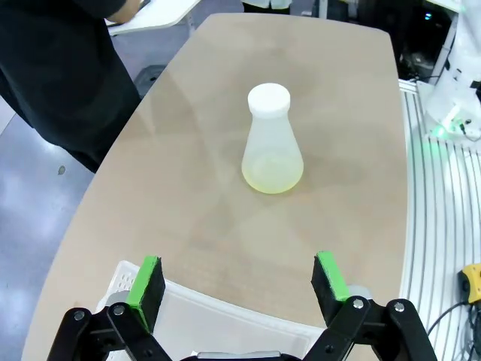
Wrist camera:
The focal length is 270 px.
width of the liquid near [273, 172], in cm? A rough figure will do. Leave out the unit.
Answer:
10
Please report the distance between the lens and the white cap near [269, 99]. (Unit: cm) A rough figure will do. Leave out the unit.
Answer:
32
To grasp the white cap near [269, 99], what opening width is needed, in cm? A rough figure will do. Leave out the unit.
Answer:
5
